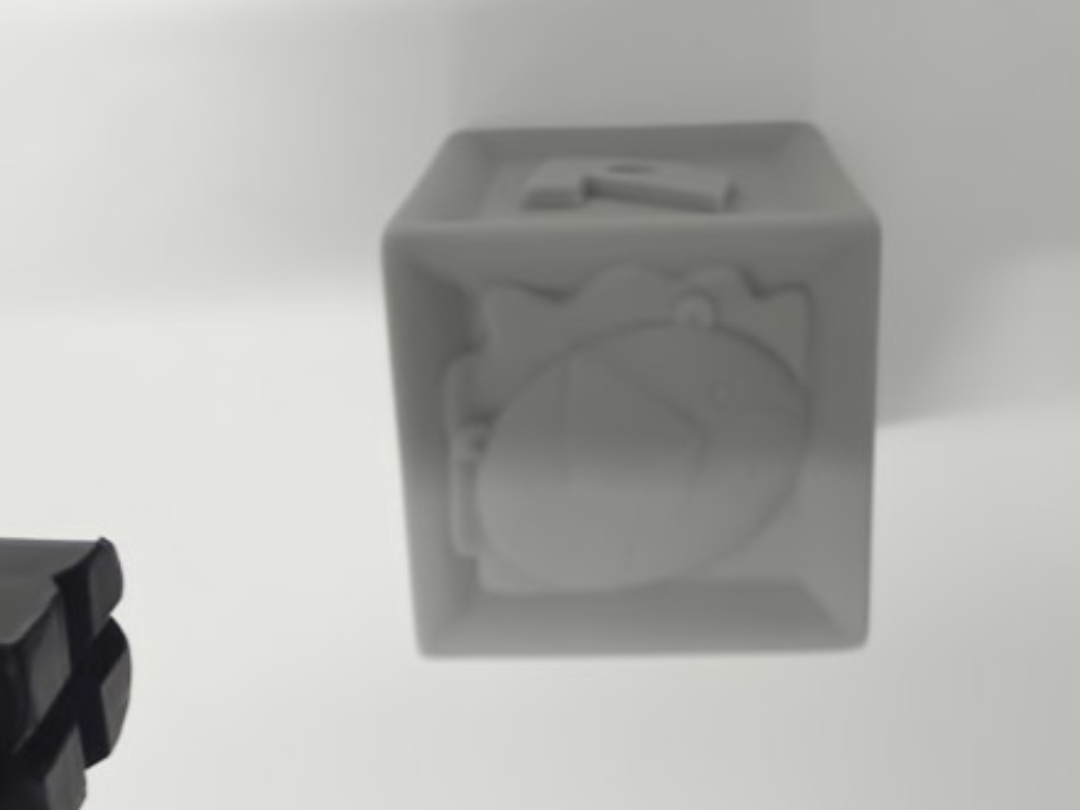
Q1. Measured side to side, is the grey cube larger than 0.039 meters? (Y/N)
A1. Y

